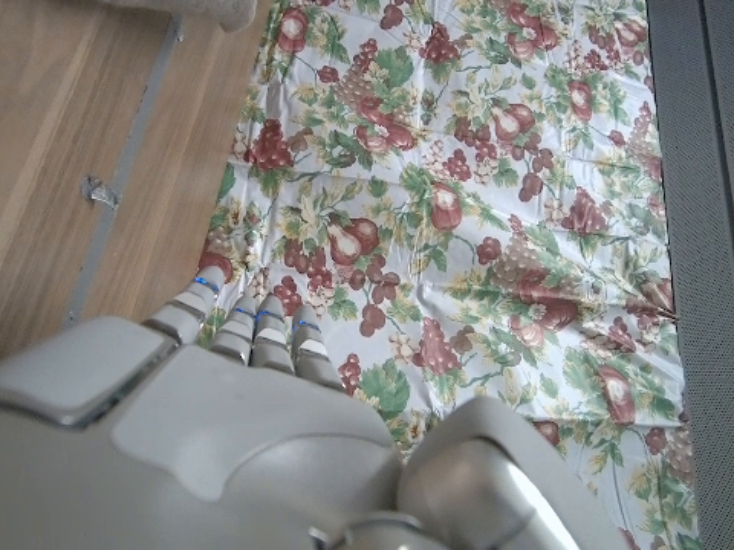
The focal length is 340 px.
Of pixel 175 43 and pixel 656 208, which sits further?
pixel 656 208

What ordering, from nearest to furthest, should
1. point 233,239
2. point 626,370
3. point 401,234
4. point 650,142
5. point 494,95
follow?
1. point 233,239
2. point 401,234
3. point 626,370
4. point 494,95
5. point 650,142

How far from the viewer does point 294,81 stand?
617 mm

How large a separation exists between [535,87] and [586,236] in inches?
11.83

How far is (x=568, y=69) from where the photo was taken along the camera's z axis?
0.791 m

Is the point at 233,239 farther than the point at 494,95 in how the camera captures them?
No

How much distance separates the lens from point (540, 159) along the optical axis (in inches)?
28.23

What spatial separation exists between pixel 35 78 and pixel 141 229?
0.156 meters

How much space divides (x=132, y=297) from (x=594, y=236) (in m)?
0.776

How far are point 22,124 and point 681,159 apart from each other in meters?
1.724

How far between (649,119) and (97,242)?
1.022 m

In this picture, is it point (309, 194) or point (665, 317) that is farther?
point (665, 317)

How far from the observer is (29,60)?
0.152m

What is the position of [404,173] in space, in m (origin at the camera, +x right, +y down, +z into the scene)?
(0.061, -0.163, 0.604)

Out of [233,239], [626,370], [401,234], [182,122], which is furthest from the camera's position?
[626,370]

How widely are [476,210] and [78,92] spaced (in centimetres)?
56.7

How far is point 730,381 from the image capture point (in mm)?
1194

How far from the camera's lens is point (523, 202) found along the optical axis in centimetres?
70.0

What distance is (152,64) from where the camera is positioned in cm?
26.3

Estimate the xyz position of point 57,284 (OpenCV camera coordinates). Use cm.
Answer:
(-20.2, 0.6, 19.9)

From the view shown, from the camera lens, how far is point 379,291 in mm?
588

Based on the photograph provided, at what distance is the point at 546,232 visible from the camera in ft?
2.283

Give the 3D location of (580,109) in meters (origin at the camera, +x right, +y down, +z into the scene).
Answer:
(0.436, -0.317, 0.767)
